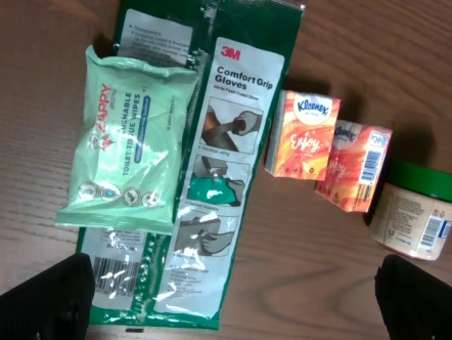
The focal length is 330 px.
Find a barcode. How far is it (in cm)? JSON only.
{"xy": [115, 272], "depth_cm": 27.4}
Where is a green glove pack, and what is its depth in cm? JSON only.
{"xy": [204, 23], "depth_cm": 25.5}
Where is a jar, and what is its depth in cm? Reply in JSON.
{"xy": [421, 195], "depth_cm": 29.9}
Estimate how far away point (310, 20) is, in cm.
29.1
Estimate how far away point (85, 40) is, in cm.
24.5
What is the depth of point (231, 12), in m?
0.261
